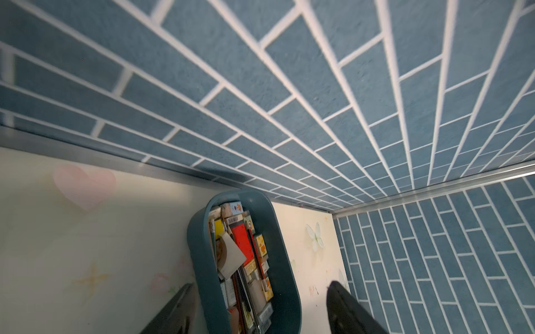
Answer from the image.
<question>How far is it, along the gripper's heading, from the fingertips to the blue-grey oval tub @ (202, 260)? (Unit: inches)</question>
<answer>Around 4.4 inches forward.</answer>
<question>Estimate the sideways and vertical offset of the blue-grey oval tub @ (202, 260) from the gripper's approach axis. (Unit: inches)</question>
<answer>Go 3.0 inches left and 4.4 inches down.</answer>
